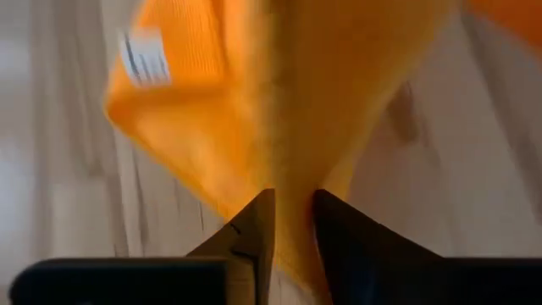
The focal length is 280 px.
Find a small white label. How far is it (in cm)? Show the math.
Location: (141, 46)
Opposite edges: (124, 63), (165, 55)
Size in the image = sqrt((165 - 124)^2 + (63 - 55)^2) = 42 px
True size ≈ 2.4 cm
Distance from the camera = focal length * true size / size in the image = 280 * 2.4 / 42 = 16.0 cm
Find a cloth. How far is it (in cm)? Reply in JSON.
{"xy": [252, 109], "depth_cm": 13.5}
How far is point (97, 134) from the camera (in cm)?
17.0
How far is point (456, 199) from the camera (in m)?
0.145
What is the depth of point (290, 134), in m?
0.130
